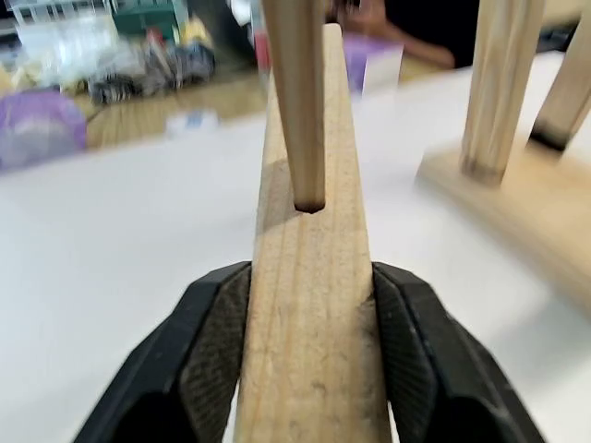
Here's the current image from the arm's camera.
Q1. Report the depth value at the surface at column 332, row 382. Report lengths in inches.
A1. 2.9in.

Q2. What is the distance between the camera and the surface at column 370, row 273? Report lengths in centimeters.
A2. 8.9cm.

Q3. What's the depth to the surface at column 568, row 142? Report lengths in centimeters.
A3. 25.4cm.

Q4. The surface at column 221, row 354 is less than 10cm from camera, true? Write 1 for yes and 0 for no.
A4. 1

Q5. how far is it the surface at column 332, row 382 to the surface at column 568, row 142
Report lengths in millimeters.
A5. 323mm.

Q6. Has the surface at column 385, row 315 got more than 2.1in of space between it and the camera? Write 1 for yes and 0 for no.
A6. 1

